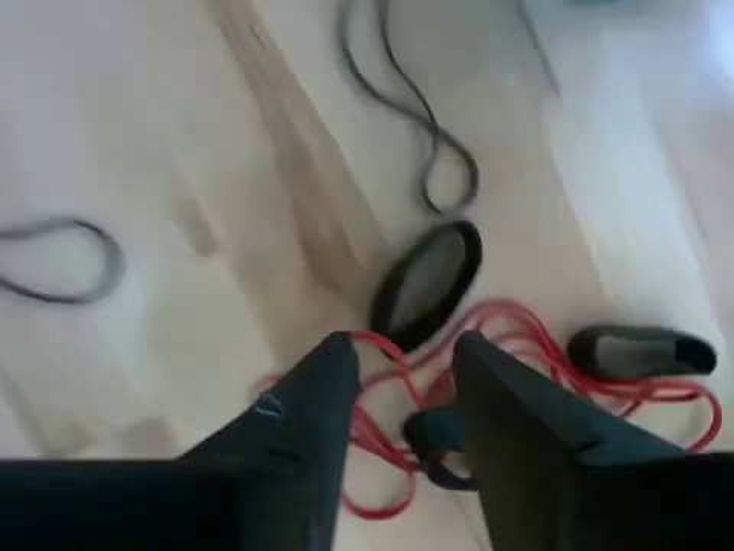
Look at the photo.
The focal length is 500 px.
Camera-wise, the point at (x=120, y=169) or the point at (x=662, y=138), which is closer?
The point at (x=120, y=169) is in front.

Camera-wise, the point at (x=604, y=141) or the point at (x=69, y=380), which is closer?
The point at (x=69, y=380) is in front.

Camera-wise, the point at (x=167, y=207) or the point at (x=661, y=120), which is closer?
The point at (x=167, y=207) is in front.

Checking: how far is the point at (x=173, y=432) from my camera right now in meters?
That's 0.180 m.

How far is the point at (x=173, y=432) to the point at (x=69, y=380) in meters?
0.040 m or so.

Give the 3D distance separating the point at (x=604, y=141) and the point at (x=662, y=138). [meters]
About 0.027 m, straight-line.

